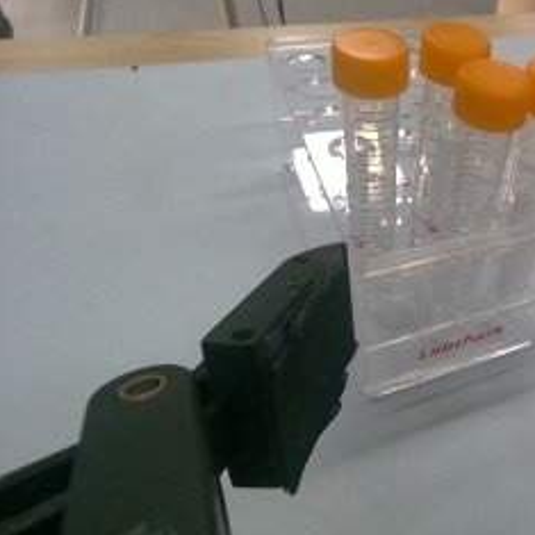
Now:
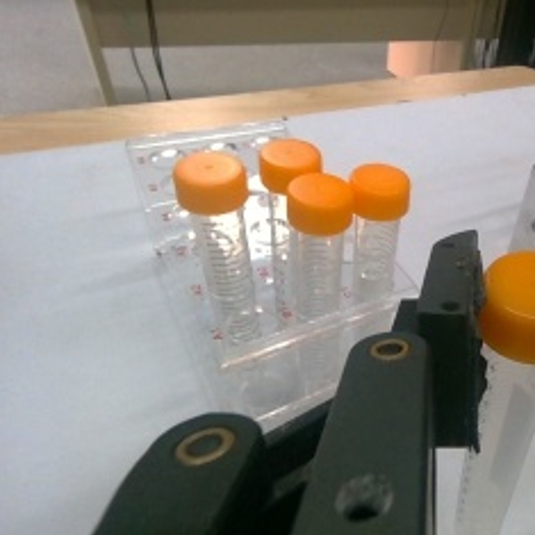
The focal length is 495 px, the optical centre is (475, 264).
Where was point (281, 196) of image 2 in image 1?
[440, 92]
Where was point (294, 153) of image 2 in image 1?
[462, 38]
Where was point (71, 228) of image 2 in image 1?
[207, 138]
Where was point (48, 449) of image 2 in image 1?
[183, 346]
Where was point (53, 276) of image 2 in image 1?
[190, 181]
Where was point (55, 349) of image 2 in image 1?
[191, 251]
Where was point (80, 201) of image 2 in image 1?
[215, 112]
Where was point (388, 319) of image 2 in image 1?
out of view
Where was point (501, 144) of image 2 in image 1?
out of view
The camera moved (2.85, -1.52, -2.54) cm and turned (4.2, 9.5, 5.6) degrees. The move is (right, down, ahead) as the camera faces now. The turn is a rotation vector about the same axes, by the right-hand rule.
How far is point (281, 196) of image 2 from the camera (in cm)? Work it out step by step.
In image 1: (440, 92)
Lens distortion: small
With the camera's turn undone = (440, 92) rotated by (-4.2, -9.5, -5.6) degrees = (342, 136)
Shift in x = 342 - 281 = 61 px
Pixels from centre = 342 - 475 = -133 px
Depth = (focal length * move right - pixels from centre * move ahead) / shift = (495 * 2.85 - (-133) * (-2.54)) / 61 = (1410.75 - 337.82) / 61 = 1072.93 / 61 = 17.6 cm
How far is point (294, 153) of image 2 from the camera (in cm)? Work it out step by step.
In image 1: (462, 38)
Lens distortion: small
With the camera's turn undone = (462, 38) rotated by (-4.2, -9.5, -5.6) degrees = (360, 82)
Shift in y = 82 - 153 = -71 px
Pixels from centre = 82 - 264 = -182 px
Depth = (focal length * move down - pixels from centre * move ahead) / shift = (495 * (-1.52) - (-182) * (-2.54)) / (-71) = (-752.4 - 462.28) / (-71) = -1214.68 / (-71) = 17.1 cm
